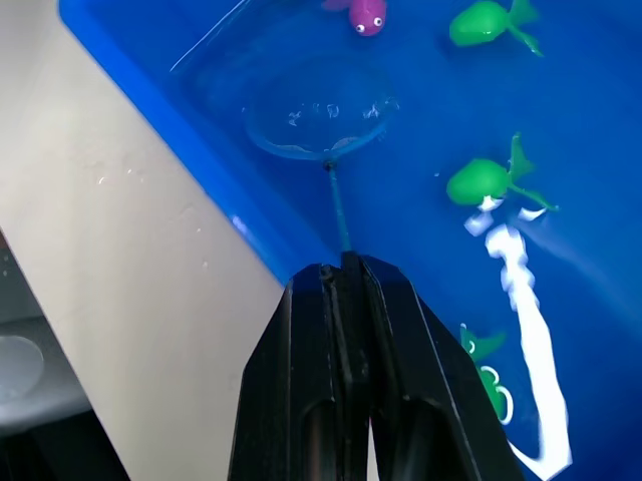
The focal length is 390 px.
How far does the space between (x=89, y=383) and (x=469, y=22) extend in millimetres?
263

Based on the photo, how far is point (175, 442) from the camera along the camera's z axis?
196 millimetres

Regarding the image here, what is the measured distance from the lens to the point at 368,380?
0.203ft

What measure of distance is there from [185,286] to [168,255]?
0.02 metres

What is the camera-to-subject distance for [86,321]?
22.1 centimetres

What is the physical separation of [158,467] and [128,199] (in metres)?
0.15

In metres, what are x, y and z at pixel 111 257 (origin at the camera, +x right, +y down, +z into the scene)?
(-0.121, 0.012, 0.227)

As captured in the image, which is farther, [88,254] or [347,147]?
[88,254]

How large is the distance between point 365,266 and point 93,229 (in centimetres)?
21.0

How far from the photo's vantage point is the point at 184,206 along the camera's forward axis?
218 mm

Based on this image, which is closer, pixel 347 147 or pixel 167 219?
pixel 347 147

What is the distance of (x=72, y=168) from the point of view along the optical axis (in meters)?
0.25

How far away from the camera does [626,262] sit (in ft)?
0.48

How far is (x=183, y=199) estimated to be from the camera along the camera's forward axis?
0.718 feet

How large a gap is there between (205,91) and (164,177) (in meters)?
0.06

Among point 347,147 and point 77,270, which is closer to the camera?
point 347,147

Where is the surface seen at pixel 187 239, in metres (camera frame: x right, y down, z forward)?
(-0.073, 0.002, 0.215)

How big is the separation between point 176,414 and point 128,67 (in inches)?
6.49

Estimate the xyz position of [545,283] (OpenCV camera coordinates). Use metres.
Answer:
(0.088, 0.018, 0.150)

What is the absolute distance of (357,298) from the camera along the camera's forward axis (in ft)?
0.25

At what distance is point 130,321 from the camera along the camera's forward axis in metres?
0.21
